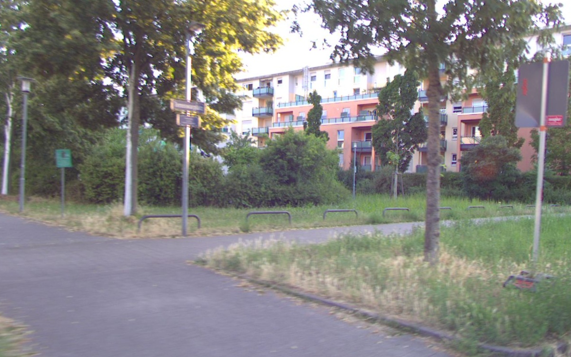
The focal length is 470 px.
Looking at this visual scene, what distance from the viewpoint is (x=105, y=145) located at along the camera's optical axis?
24207 millimetres

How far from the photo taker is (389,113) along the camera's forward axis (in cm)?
4906

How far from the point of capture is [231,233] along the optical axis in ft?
35.7

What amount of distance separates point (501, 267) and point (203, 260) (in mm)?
4683

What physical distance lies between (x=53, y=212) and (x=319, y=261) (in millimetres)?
10782

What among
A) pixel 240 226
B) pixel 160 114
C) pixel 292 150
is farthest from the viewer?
pixel 292 150

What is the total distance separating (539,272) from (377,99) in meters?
51.5

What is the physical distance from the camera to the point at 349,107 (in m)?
59.1

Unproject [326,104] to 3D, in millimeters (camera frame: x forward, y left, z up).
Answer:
(61166, -5301, 9088)

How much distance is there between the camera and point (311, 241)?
9.50 meters

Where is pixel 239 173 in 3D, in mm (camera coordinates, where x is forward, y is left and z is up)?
(20485, 2028, 179)

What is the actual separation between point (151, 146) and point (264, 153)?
194 inches

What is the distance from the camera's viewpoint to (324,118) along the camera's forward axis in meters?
60.2

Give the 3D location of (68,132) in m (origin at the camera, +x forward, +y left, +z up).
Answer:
(20.29, 9.38, 1.94)

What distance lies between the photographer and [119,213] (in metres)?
12.1

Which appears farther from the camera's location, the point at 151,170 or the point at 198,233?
the point at 151,170

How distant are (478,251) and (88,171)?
692 inches

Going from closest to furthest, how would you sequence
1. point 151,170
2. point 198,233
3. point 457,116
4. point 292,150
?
point 198,233 → point 151,170 → point 292,150 → point 457,116

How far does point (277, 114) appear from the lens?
66326mm

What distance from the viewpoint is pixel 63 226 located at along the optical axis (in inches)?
450

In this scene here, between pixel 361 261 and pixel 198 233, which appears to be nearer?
pixel 361 261

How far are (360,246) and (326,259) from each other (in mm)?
1511

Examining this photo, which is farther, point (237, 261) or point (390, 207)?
point (390, 207)
